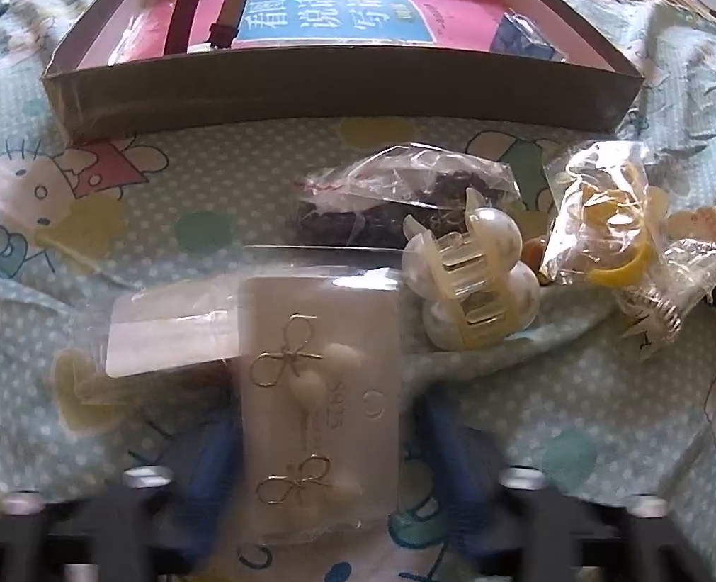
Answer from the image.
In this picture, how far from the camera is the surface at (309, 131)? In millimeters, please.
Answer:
180 mm.
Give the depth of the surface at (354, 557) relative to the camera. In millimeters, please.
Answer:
100 mm.
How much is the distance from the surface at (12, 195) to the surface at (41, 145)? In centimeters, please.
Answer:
4 cm.
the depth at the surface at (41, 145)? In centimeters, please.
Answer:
17 cm.
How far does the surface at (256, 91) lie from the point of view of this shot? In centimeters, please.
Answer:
17 cm.
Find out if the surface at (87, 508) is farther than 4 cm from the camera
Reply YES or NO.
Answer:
YES.
